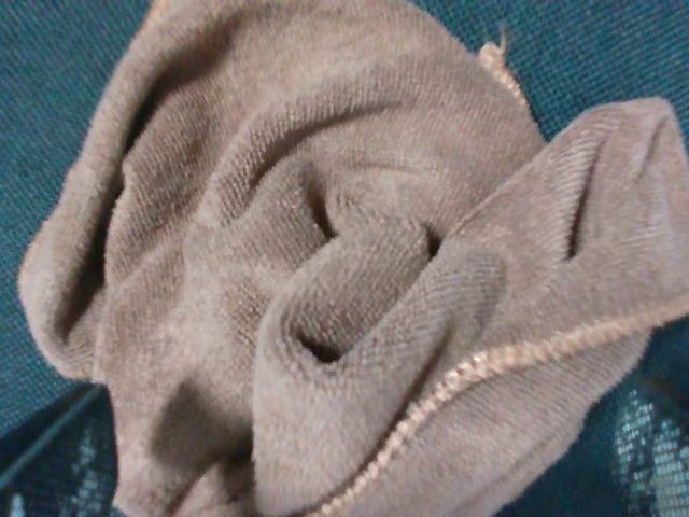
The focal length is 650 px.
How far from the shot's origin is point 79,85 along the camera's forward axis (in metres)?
0.174

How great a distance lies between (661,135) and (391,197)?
70 millimetres

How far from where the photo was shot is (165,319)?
0.160 metres

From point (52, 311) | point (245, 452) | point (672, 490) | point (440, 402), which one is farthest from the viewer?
point (52, 311)

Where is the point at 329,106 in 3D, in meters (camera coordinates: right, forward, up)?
(-0.004, 0.152, 0.036)

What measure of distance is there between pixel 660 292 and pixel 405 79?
7.2 cm

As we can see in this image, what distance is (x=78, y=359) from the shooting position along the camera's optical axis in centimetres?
17.2

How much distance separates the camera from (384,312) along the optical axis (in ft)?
0.409

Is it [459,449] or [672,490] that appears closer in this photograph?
[672,490]

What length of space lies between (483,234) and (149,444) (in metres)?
0.086

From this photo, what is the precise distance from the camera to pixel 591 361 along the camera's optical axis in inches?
5.19

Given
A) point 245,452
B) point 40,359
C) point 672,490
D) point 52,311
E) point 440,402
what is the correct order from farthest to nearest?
point 40,359, point 52,311, point 245,452, point 440,402, point 672,490

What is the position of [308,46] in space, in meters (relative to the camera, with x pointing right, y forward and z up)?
(-0.010, 0.163, 0.053)

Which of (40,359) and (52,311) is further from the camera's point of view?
(40,359)

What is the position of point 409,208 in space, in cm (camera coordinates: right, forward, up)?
(1.4, 15.2, 1.2)

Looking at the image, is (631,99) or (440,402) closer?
(440,402)

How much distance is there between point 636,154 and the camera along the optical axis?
149 millimetres

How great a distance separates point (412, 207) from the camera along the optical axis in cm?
15.2

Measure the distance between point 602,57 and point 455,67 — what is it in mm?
47

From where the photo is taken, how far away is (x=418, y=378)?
0.393ft

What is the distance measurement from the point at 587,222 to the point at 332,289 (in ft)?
0.202

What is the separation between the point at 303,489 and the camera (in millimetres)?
120

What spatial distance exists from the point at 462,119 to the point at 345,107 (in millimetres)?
28
